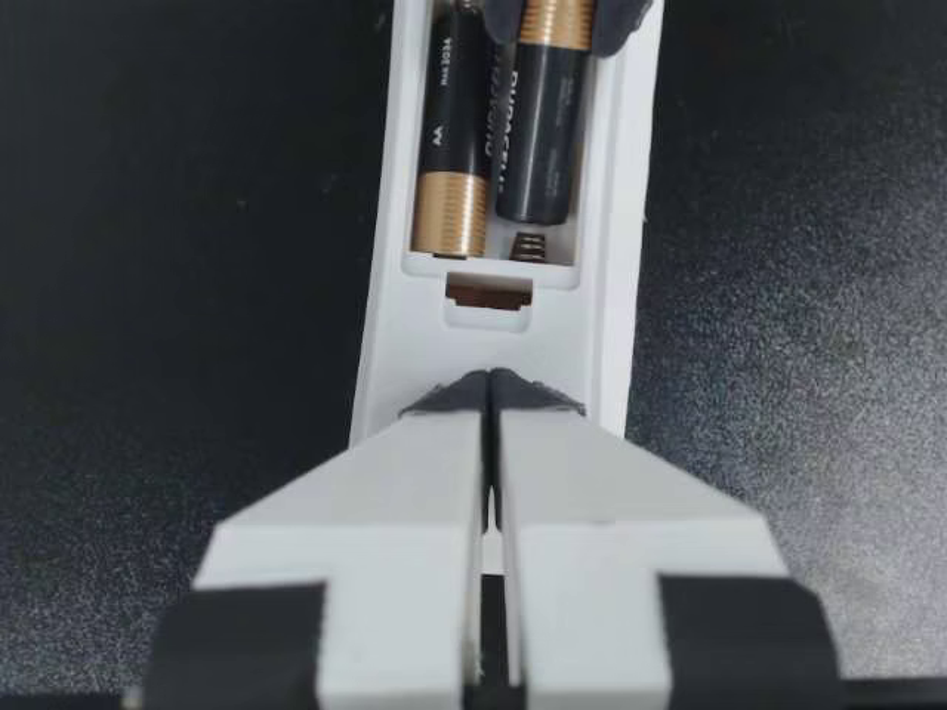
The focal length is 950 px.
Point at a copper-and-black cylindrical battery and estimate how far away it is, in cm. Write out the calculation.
Location: (455, 159)
Endpoints: (423, 125), (485, 130)
Size in pixels = sqrt((485 - 423)^2 + (130 - 125)^2) = 62 px
Physical size ≈ 1.1 cm
Distance = focal length * physical size / size in pixels = 950 * 1.1 / 62 = 16.9 cm
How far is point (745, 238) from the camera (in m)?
0.207
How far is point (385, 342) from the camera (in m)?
0.159
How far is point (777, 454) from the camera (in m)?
0.205
